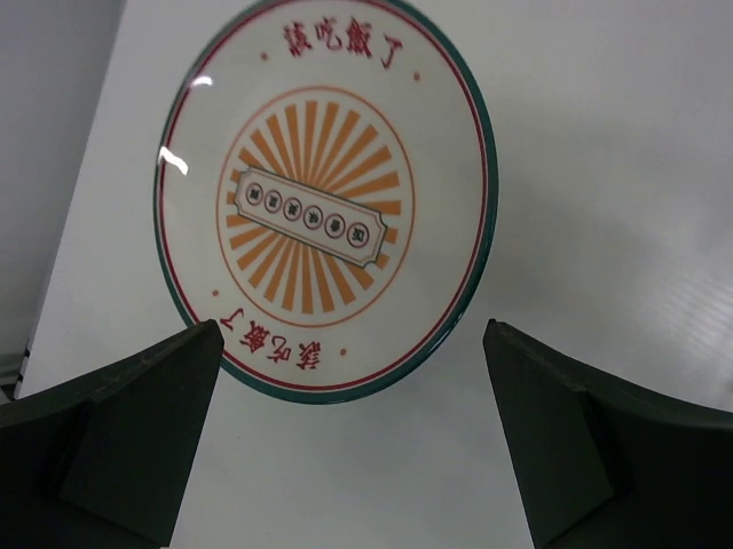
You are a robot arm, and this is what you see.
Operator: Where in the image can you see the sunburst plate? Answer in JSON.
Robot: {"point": [326, 195]}
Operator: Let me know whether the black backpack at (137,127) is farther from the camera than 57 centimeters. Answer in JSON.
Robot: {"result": null}
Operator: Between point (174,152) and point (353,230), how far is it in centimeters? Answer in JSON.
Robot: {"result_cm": 12}
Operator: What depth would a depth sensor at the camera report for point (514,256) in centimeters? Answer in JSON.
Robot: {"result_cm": 19}
